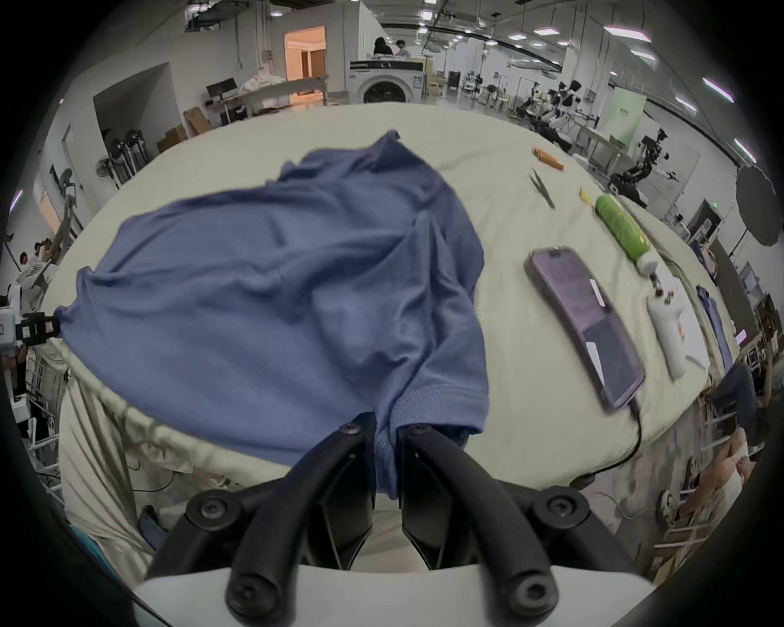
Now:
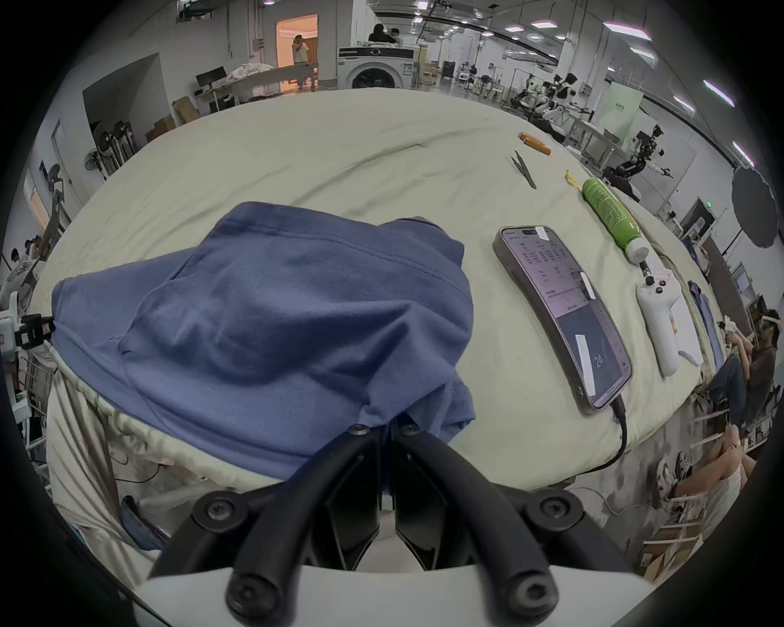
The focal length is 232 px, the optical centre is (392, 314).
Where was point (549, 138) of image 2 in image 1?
[558, 149]
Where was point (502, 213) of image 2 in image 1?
[527, 234]
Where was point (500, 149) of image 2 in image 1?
[518, 168]
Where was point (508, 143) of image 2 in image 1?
[525, 161]
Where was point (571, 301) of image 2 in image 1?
[592, 315]
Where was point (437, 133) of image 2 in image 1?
[459, 153]
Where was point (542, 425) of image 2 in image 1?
[570, 423]
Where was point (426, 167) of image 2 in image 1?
[456, 190]
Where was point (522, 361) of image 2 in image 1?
[552, 368]
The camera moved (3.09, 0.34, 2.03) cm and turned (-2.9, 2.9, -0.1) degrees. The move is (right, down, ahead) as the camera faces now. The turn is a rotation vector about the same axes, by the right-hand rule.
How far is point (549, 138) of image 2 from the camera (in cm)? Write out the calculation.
In image 1: (558, 149)
Lens distortion: too large to triangulate
Estimated depth ≈ 55.5 cm
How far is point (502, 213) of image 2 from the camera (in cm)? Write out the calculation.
In image 1: (527, 234)
Lens distortion: too large to triangulate
Estimated depth ≈ 21.7 cm
